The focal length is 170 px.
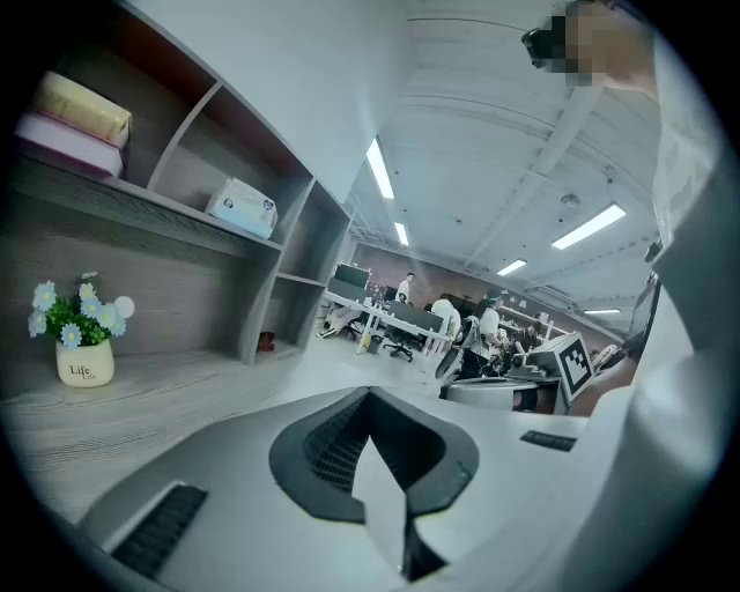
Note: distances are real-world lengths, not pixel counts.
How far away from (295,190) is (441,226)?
3.74 metres

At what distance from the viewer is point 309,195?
20.74 inches

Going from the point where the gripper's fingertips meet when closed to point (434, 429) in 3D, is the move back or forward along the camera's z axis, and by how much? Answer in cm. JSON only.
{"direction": "back", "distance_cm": 5.7}

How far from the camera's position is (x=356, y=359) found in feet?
8.44

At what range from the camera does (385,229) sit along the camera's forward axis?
456.0 centimetres

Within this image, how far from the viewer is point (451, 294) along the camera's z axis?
493.5 cm

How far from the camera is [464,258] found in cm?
448.6

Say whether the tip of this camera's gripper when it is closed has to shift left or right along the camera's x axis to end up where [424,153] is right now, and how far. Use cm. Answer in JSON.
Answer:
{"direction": "right", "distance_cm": 66.9}

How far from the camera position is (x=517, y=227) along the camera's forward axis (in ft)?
7.87

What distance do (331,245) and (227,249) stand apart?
14.76 inches

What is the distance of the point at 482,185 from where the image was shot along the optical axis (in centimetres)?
194.4

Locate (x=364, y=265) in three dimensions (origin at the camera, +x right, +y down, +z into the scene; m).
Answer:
(-0.203, -0.917, 5.223)

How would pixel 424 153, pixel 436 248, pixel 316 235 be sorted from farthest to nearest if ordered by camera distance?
1. pixel 436 248
2. pixel 424 153
3. pixel 316 235

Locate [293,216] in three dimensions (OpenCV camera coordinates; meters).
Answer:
(-0.205, -0.206, 0.411)

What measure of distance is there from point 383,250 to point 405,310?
10.211 ft

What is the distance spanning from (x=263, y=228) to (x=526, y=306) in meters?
6.46

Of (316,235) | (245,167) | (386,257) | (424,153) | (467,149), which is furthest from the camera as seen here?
(386,257)

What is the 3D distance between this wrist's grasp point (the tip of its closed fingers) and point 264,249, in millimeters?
478

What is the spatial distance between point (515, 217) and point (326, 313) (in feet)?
12.32

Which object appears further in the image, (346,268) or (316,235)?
(346,268)

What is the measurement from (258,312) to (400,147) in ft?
8.21

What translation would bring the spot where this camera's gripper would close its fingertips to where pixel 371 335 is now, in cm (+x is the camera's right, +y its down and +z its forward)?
(-0.4, 67.0, 295.5)

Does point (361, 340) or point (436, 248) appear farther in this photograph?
point (436, 248)

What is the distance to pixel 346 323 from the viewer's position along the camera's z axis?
3.22 metres

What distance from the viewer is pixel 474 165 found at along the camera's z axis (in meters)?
1.68

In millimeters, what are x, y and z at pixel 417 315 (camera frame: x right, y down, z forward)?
(690, 291, 2528)

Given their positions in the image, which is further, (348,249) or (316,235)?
(348,249)
